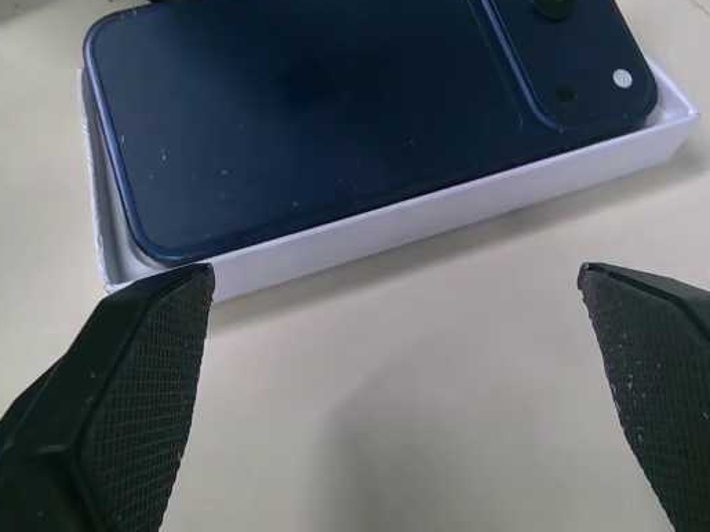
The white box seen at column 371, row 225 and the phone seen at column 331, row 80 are 1.8 in apart.
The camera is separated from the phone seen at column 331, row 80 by 6.3 in.
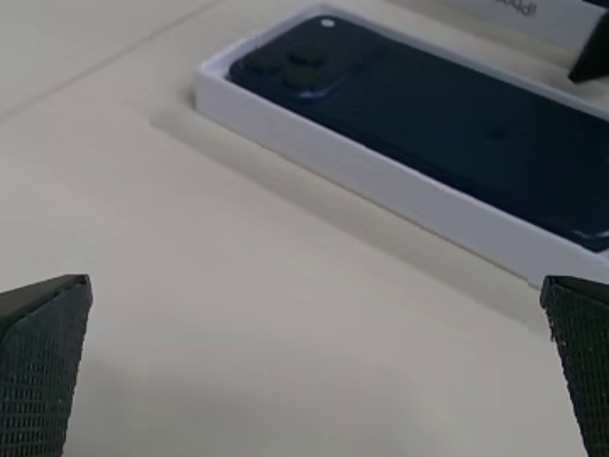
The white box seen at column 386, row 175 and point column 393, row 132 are 0.7 in apart.
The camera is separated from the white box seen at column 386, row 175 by 9.6 in.
